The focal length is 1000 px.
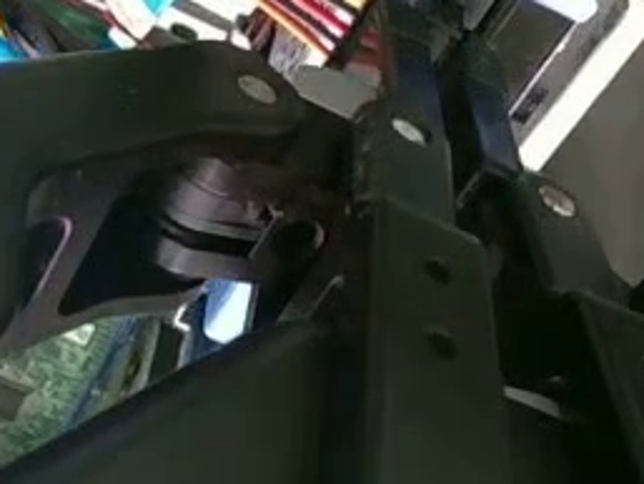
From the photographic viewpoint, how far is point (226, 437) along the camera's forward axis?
0.08m

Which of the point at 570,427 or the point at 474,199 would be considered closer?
the point at 570,427

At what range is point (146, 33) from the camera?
10.21 inches

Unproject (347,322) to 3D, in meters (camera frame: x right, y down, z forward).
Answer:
(0.002, 0.007, 0.089)

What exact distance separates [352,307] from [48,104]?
0.04m

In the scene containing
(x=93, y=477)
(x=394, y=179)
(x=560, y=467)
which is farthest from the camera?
(x=394, y=179)

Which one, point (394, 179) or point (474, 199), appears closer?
point (394, 179)

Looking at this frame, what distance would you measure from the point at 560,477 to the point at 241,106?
5.1 cm

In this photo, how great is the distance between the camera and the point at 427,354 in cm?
8.4

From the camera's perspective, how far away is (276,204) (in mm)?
115

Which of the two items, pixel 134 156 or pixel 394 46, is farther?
pixel 394 46

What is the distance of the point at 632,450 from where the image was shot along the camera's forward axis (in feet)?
0.28

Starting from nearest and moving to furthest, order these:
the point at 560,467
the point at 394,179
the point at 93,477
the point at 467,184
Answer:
the point at 93,477 < the point at 560,467 < the point at 394,179 < the point at 467,184

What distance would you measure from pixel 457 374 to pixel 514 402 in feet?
0.05

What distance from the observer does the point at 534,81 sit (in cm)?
16.1

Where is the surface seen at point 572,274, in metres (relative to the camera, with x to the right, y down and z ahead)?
(0.029, 0.004, 0.116)

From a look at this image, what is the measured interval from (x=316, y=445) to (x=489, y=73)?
0.282 feet

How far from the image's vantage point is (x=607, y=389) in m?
0.09

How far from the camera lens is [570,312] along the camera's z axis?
10.4cm

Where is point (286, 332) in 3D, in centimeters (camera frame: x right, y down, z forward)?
(-0.3, 0.8, 9.0)

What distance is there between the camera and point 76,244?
9.9cm

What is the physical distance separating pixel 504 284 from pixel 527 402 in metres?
0.02

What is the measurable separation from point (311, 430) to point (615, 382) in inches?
1.18
